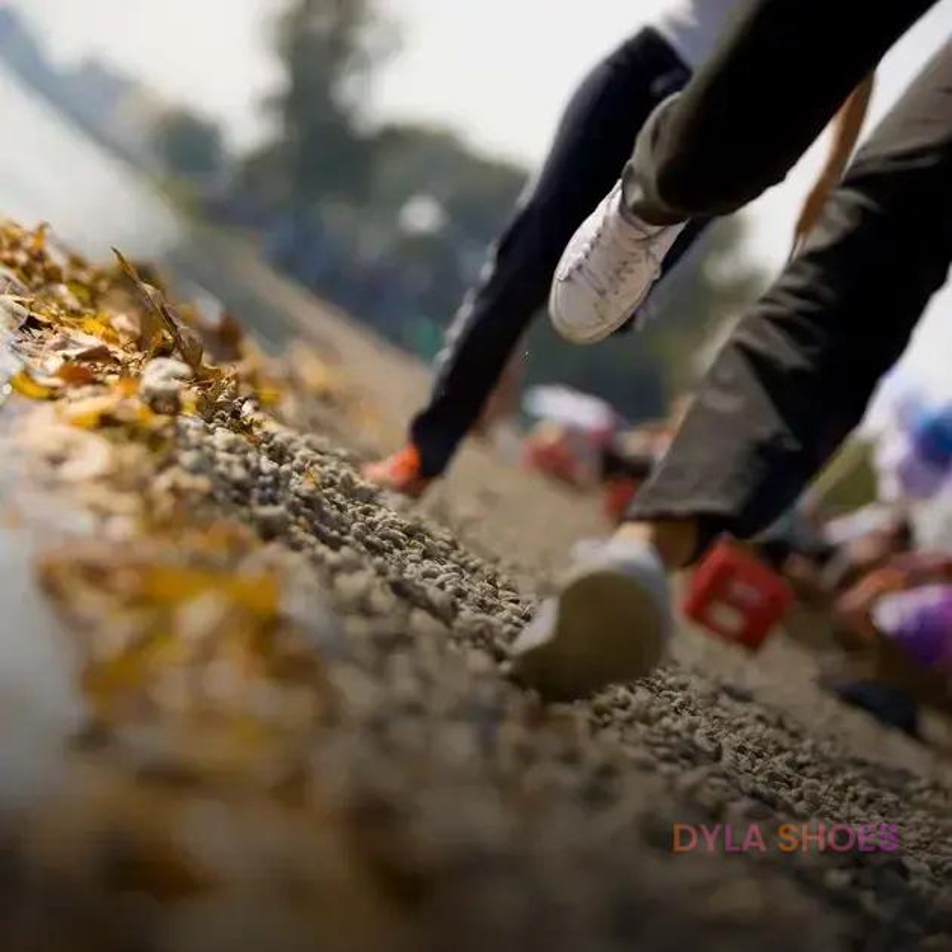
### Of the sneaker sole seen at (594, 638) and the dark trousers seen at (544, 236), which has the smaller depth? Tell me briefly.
That would be the sneaker sole.

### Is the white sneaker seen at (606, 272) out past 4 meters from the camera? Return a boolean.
False

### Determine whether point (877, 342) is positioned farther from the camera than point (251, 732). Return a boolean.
True

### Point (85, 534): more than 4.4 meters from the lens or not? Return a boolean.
False

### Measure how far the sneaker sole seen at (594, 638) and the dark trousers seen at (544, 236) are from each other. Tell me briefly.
They're about 1.29 meters apart.

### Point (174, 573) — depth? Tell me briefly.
Close to 1.74 meters.

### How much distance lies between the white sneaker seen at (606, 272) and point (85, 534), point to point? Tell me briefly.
About 0.89 meters apart.

